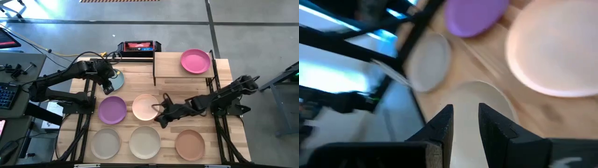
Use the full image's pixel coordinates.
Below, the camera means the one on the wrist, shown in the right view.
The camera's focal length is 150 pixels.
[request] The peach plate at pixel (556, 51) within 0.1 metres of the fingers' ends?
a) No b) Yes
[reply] a
